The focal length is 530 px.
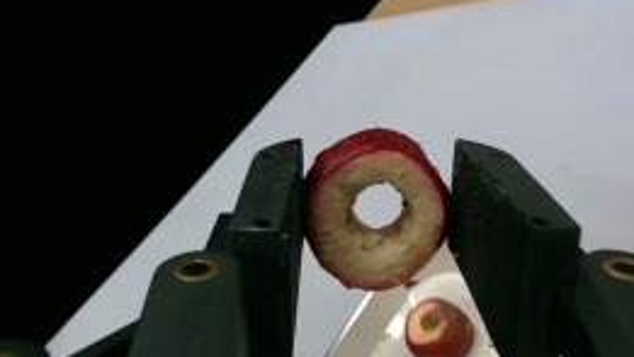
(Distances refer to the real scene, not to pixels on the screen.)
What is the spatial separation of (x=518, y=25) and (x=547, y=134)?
13.2cm

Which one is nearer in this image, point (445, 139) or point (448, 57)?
point (445, 139)

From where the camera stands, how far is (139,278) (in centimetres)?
48.8

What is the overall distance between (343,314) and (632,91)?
0.198 meters

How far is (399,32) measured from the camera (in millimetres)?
514

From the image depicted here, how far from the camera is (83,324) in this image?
1.614ft

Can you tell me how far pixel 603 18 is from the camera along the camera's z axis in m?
0.331

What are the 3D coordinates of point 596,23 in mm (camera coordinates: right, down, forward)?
(182, -101, 333)

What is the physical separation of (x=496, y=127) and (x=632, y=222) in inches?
4.50

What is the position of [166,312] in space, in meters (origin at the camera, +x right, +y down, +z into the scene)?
(-0.017, 0.015, 0.062)

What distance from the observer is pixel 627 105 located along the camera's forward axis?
27.1cm

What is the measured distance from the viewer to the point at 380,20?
56.3 cm

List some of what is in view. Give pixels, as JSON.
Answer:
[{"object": "fruit ring", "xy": [377, 210]}]

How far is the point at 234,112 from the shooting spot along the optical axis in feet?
4.487

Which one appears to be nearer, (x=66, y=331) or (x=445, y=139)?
(x=445, y=139)

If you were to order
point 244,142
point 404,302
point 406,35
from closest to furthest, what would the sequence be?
point 404,302, point 406,35, point 244,142

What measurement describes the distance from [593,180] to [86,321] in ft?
1.439

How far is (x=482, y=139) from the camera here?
0.325 metres
